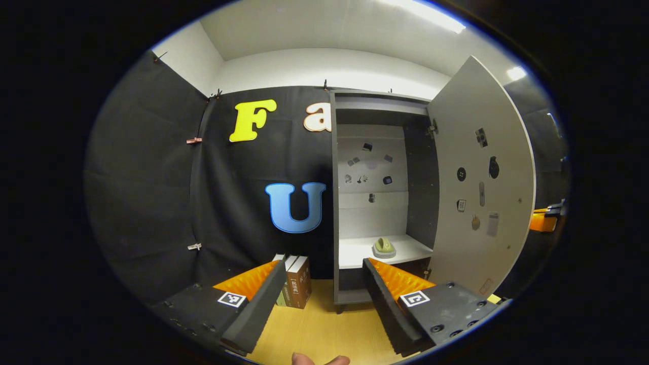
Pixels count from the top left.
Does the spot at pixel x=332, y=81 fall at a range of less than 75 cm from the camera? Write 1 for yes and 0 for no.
0
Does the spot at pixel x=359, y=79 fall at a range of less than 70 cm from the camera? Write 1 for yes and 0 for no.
0
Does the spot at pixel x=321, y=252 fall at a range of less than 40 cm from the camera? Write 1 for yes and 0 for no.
0
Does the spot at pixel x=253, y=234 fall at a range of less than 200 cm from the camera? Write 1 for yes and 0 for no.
1
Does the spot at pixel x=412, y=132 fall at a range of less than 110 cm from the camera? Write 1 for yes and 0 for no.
1
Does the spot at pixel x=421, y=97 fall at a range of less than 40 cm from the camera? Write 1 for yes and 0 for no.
0
